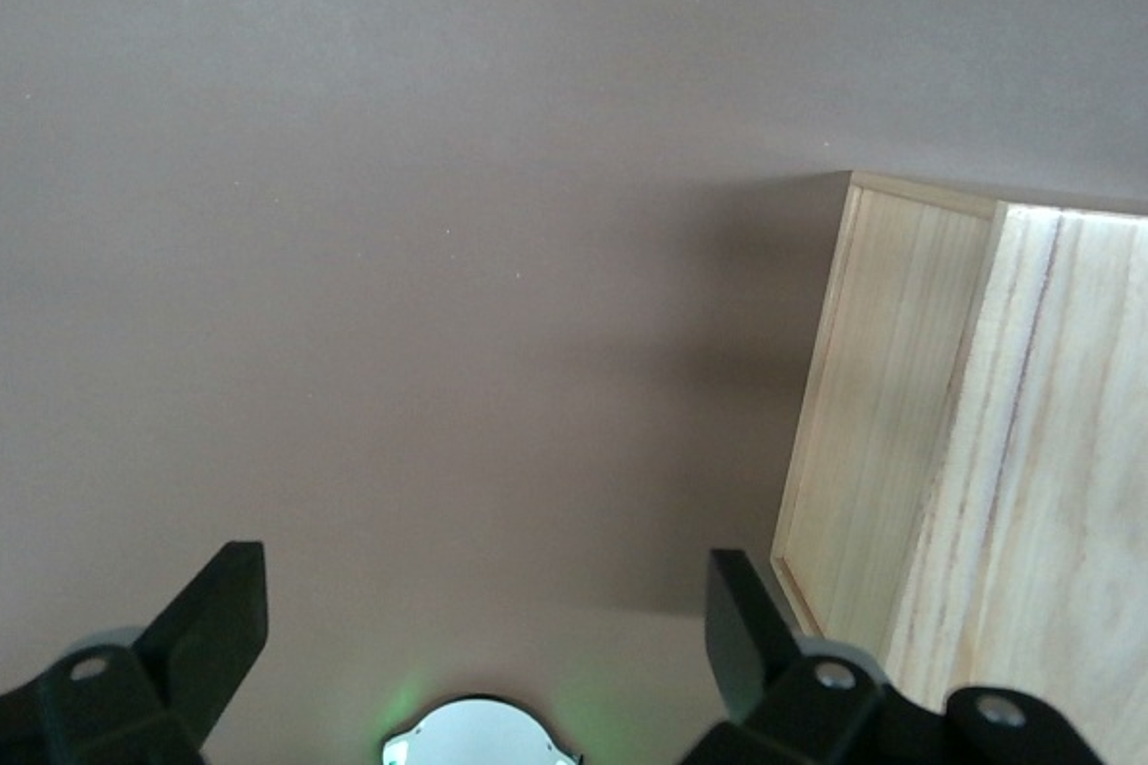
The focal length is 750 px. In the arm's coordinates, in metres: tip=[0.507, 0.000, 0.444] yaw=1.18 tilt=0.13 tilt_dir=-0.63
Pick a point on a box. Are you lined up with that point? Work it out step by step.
Box: pixel (963, 477)
Spot straight below the gripper: (538, 266)
Gap right in the image ≈ 0.240 m
Gap up in the image ≈ -0.089 m
Image right, in the arm's axes = (cos(yaw), sin(yaw)) = (cos(1.18), sin(1.18)) = (0.381, 0.925)
Image up, in the arm's axes = (-sin(yaw), cos(yaw)) = (-0.925, 0.381)
Move = gap right · image right + gap up · image up = 0.240 · (0.381, 0.925) + (-0.089) · (-0.925, 0.381) = (0.174, 0.188) m
New position = tip + move = (0.507, 0.000) + (0.174, 0.188) = (0.681, 0.188) m
Length of the move = √(0.174² + 0.188²) = 0.256 m
Lined up (within 0.02 m)? 0.256 ≥ 0.02, so no
